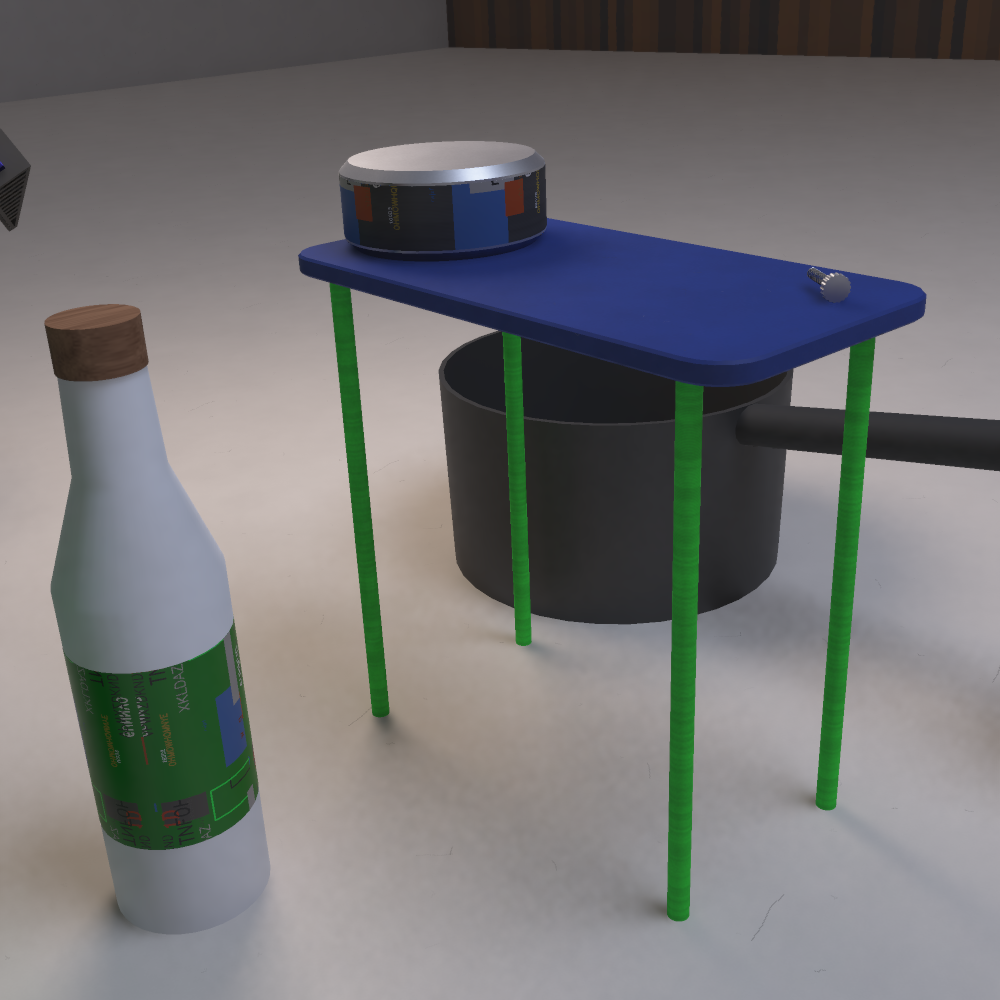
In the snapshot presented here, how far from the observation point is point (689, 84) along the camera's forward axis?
307.6 cm

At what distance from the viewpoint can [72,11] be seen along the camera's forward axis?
3.47 metres

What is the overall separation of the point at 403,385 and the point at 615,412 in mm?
278

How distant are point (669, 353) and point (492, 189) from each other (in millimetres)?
145

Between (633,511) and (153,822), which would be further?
(633,511)

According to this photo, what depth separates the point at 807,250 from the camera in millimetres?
1426

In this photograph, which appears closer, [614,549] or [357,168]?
[357,168]

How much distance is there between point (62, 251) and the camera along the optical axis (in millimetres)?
1592

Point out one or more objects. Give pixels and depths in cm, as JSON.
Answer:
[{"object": "bolt", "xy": [831, 285], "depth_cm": 40.8}, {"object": "pot", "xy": [629, 477], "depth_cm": 62.8}]

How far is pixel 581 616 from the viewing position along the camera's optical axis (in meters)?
0.67

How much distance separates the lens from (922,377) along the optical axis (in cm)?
100.9

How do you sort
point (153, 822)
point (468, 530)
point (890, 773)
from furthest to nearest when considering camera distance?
point (468, 530), point (890, 773), point (153, 822)

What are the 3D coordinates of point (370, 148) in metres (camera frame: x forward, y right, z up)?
(2.308, -0.241, 0.654)

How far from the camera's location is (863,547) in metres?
0.74

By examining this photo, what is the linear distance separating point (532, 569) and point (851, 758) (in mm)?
197

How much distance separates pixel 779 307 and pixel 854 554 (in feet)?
0.37

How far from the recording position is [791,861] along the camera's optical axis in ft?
1.61

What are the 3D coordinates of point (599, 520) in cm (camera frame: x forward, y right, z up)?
(64.0, 5.1, -1.1)
